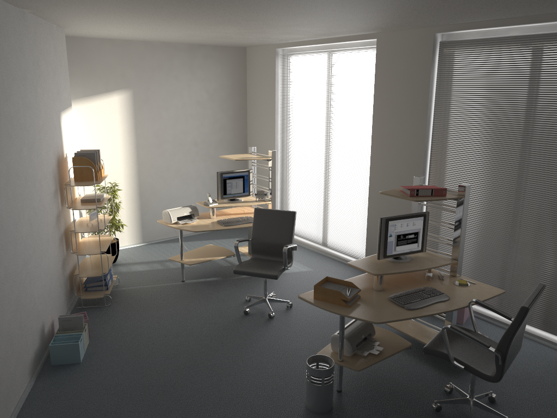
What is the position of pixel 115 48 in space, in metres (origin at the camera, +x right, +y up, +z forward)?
(-2.25, 2.21, 6.63)

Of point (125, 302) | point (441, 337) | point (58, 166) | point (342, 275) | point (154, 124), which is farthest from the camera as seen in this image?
point (154, 124)

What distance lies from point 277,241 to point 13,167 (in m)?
2.65

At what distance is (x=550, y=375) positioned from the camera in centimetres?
411

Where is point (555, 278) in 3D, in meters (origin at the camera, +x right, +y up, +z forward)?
(2.60, -0.65, 4.53)

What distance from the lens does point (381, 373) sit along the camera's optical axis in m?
4.12

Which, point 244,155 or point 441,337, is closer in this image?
point 441,337

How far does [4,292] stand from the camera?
11.5 ft

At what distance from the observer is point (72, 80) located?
6389 millimetres

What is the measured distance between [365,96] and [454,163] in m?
1.61

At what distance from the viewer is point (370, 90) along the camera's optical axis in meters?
6.15

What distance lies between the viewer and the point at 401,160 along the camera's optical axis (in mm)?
5677

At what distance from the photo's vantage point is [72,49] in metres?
6.32

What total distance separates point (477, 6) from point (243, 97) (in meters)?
4.74

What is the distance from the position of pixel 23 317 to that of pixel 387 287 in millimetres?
2977

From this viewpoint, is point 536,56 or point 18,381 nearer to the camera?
point 18,381

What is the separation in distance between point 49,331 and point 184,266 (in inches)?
87.8

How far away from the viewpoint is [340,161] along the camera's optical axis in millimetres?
6587

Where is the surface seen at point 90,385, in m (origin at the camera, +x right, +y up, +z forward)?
(-1.53, -1.44, 3.94)

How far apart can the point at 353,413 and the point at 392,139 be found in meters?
3.28

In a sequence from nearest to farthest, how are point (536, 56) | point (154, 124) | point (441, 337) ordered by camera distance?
1. point (441, 337)
2. point (536, 56)
3. point (154, 124)

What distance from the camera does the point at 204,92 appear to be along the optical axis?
24.9ft
